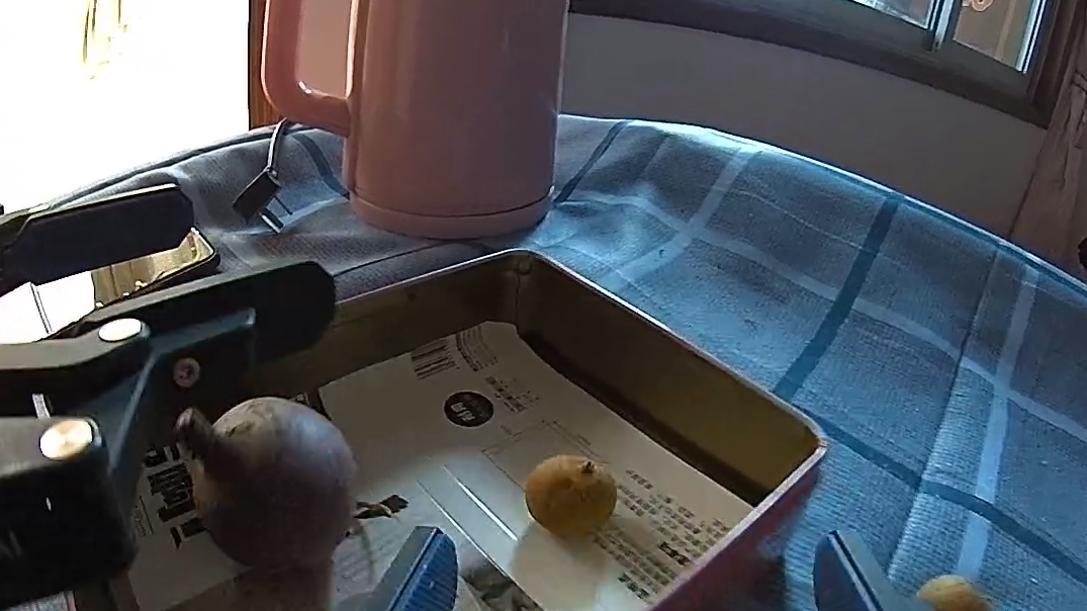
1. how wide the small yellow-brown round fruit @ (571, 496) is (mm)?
28mm.
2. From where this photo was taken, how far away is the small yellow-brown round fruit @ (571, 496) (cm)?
18.4cm.
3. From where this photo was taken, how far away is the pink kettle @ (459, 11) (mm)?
287mm.
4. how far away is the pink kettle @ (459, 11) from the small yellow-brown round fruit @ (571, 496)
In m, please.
0.266m.
